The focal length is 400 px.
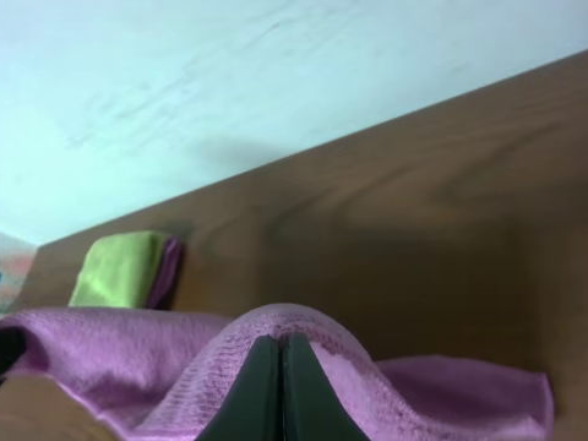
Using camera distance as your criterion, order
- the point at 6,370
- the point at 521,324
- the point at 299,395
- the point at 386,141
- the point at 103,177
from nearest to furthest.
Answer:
the point at 299,395
the point at 6,370
the point at 521,324
the point at 386,141
the point at 103,177

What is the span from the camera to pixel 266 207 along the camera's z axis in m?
0.486

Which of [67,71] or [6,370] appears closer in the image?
[6,370]

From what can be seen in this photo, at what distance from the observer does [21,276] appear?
1.040 meters

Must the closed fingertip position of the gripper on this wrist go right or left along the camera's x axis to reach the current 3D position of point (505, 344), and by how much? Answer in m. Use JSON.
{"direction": "right", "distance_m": 0.150}

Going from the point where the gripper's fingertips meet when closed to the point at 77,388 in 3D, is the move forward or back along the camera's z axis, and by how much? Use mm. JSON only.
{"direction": "forward", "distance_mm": 134}

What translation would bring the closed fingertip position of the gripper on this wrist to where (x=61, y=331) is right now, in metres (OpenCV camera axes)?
(-0.134, 0.032, 0.136)

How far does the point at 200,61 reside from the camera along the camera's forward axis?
0.421 meters

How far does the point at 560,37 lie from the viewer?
333 millimetres

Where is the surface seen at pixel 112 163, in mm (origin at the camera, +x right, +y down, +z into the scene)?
(-287, -90, 612)

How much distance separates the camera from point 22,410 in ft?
2.077

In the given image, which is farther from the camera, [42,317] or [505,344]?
[505,344]

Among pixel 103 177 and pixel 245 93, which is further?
pixel 103 177

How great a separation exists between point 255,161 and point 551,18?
1.146 ft

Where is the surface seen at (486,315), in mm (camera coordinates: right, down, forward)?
(139, 69, 293)

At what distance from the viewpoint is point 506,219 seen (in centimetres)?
31.3

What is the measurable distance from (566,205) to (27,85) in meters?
0.601

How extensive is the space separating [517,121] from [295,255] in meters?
0.237

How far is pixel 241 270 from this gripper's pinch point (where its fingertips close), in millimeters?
375

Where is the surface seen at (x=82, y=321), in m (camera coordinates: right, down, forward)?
(-0.127, 0.061, 0.232)

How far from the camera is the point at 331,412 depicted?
0.062 meters

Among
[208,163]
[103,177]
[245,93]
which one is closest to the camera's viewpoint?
[245,93]

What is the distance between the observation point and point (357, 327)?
34.8 centimetres

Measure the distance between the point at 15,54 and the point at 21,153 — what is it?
0.775 feet

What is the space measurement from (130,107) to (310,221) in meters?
0.278

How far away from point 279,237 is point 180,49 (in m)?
0.228

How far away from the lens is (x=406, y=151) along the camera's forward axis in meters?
0.399
